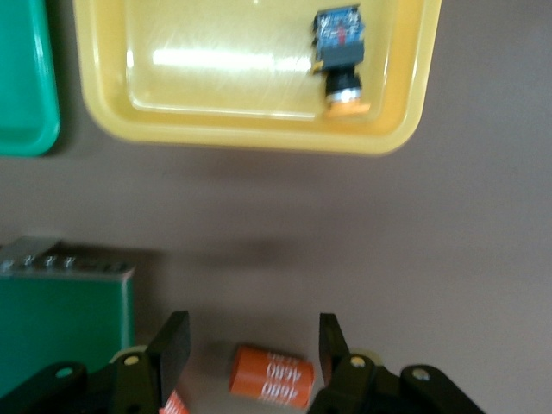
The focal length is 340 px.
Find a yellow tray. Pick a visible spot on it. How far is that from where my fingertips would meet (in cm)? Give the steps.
Where the fingertips would meet: pixel (256, 329), depth ≈ 16.4 cm
Yellow tray: pixel (202, 72), depth ≈ 27.5 cm
Forward = object depth - fingertip depth = 27.5 - 16.4 = 11.1 cm
Right of the fingertips ≈ -5.2 cm
Down from the fingertips ≈ -17.2 cm
Straight-line distance = √(forward² + right² + down²) = √(11.1² + (-5.2)² + (-17.2)²) = 21.1 cm
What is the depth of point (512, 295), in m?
0.36
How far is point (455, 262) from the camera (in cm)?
34.2
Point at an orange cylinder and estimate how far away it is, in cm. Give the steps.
Position in the image: (265, 375)
Edge pixels: (233, 368), (312, 386)
Apparent size = √((312 - 233)² + (386 - 368)²) = 81 px
Physical size ≈ 8.1 cm
Depth = focal length · physical size / apparent size = 340 · 8.1 / 81 = 34.0 cm
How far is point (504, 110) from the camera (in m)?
0.30
